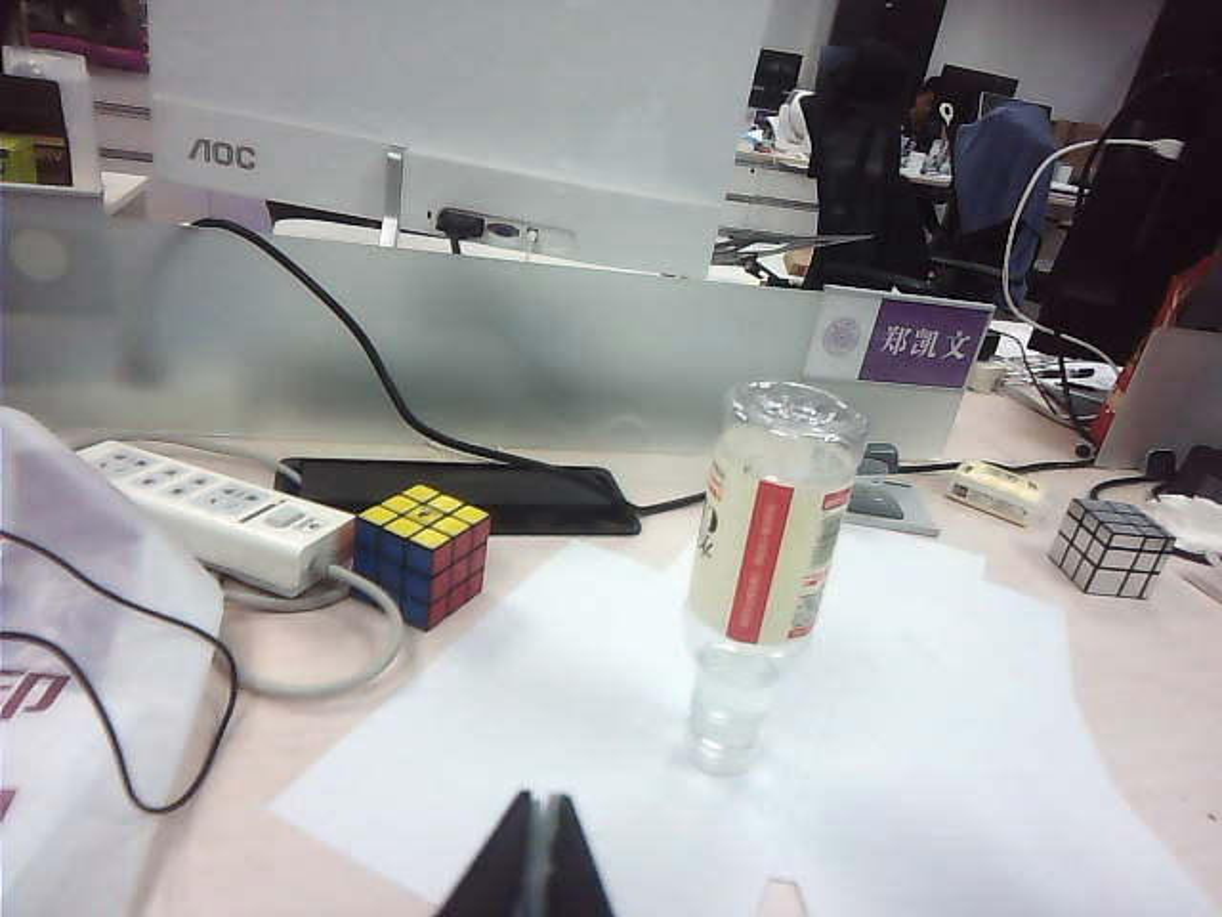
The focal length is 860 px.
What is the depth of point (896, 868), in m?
0.415
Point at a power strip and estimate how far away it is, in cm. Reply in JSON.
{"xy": [273, 539], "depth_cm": 49.9}
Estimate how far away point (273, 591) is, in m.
0.509
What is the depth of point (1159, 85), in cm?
98.2
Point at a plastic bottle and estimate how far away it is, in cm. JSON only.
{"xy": [787, 457], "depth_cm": 36.4}
